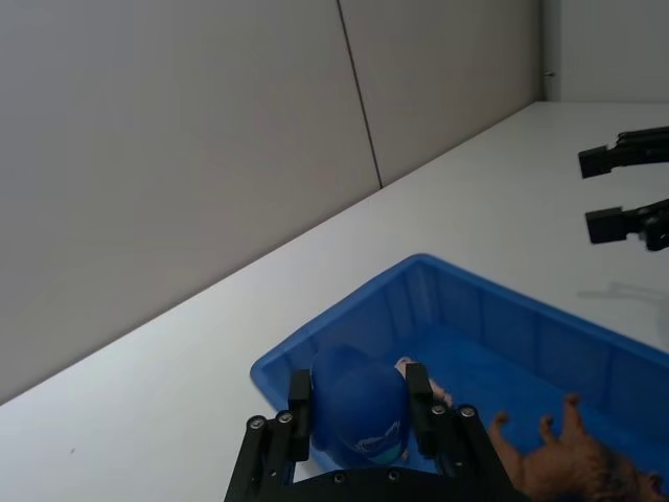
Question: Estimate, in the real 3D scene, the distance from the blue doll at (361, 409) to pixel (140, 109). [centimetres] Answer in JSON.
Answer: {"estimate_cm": 42.5}

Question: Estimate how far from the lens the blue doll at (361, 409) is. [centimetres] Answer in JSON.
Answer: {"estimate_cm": 15.3}

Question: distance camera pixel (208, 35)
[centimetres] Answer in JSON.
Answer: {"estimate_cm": 46.8}

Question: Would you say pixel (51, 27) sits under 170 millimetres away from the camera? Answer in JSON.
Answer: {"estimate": false}

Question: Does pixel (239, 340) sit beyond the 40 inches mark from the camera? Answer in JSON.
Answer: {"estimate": false}

